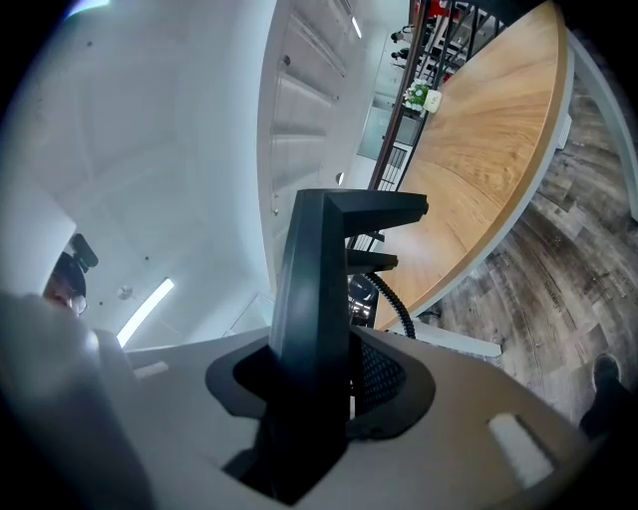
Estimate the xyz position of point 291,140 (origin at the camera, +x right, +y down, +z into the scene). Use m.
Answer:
(-0.863, -3.390, 3.755)

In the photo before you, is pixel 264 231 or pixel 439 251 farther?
pixel 264 231

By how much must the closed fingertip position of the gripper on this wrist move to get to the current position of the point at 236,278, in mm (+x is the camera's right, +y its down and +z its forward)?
(-1987, 483, 3167)

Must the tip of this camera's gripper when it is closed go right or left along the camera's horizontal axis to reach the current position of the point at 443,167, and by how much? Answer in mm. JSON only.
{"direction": "right", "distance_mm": 425}

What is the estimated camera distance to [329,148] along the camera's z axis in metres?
5.599

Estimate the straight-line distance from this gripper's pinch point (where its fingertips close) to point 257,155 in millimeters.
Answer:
1920

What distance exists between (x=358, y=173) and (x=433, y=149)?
21.743 ft

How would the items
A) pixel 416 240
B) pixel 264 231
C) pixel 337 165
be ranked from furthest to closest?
pixel 337 165, pixel 264 231, pixel 416 240

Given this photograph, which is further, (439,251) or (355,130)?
(355,130)

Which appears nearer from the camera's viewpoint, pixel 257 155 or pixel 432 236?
pixel 432 236

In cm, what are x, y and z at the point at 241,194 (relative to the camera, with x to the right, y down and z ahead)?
(-113.2, -87.6, 192.0)

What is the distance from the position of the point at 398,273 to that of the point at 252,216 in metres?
2.147

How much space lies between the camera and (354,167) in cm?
612.3

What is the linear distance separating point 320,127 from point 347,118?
3.733 feet

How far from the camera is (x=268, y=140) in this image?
4.830 feet

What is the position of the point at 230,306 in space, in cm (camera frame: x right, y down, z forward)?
(-202.3, 113.5, 299.1)

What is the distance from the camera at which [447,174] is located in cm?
35.4

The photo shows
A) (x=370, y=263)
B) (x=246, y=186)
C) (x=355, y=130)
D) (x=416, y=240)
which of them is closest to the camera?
(x=370, y=263)

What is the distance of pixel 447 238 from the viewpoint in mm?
300

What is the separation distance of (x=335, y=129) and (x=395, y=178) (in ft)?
10.579

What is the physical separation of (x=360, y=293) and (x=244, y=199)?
6.653ft

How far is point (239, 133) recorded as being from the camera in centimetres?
132.9

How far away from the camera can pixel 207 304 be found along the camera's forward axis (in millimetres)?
2759

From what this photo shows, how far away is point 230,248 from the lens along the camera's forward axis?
2.886m

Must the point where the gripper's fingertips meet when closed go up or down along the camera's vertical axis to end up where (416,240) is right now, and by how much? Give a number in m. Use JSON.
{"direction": "up", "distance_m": 0.108}

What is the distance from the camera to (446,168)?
0.366 m

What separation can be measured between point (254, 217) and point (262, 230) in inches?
9.23
